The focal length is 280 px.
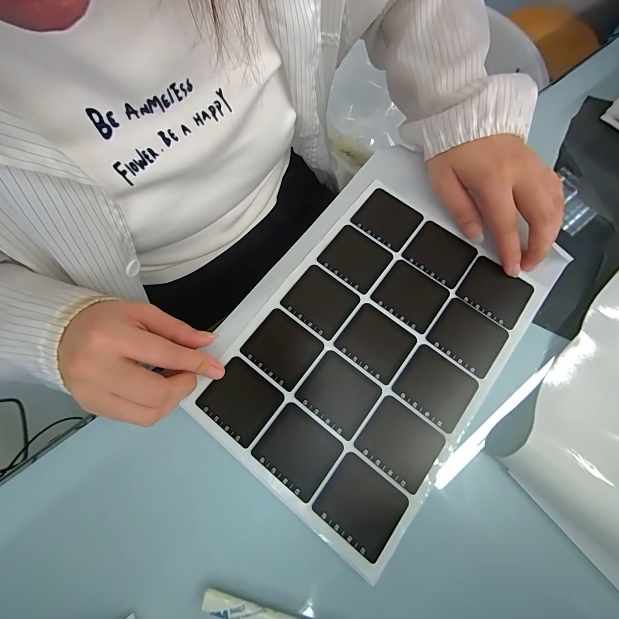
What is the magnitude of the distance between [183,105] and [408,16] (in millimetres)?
234

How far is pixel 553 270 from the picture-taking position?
0.817ft

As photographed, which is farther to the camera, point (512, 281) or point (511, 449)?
point (512, 281)

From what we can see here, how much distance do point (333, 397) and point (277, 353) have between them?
5.9 cm

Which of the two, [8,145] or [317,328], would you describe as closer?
[8,145]

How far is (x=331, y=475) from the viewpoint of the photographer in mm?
211

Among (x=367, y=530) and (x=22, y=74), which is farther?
(x=367, y=530)

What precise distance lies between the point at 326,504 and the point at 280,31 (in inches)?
13.50

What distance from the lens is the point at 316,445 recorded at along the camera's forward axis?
0.22m

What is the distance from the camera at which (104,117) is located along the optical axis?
179 millimetres

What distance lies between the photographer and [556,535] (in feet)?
0.66

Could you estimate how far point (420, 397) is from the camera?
0.23 meters

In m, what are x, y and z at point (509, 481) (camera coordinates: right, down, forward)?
(0.152, 0.131, 0.213)

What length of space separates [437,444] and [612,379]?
6.05 inches

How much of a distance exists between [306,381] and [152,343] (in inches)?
4.62

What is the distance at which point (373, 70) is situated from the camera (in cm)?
76.0

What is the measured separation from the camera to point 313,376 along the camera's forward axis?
23.1cm

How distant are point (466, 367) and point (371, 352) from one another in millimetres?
79

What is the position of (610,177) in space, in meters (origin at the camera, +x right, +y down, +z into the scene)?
(0.362, -0.159, 0.335)

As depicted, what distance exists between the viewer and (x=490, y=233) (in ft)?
0.80

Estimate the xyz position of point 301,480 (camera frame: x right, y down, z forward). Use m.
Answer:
(-0.006, 0.129, 0.209)
